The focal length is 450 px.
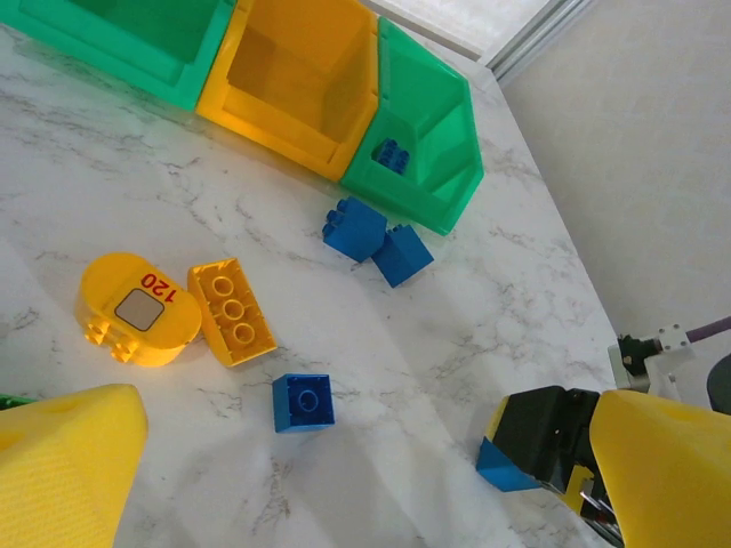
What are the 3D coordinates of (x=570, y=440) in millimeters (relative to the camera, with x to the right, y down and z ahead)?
(124, 101, 266)

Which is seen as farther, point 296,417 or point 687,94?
point 687,94

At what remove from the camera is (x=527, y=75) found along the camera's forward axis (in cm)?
77.9

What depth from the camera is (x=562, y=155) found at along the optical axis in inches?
28.46

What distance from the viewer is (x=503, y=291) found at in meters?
0.489

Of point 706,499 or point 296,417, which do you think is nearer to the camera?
point 706,499

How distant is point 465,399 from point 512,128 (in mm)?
493

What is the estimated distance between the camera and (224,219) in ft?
1.050

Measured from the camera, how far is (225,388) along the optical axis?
10.56 inches

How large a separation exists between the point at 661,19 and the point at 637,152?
18.0 centimetres

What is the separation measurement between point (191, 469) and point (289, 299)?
12.7cm

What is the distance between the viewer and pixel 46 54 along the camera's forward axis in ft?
0.968

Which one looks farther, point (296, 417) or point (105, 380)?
point (296, 417)

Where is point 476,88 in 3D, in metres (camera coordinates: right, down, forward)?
(0.177, -0.287, 0.696)

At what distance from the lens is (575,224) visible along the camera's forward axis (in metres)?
0.702

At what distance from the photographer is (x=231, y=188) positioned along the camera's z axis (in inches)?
13.19

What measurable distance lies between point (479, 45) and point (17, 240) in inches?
29.43
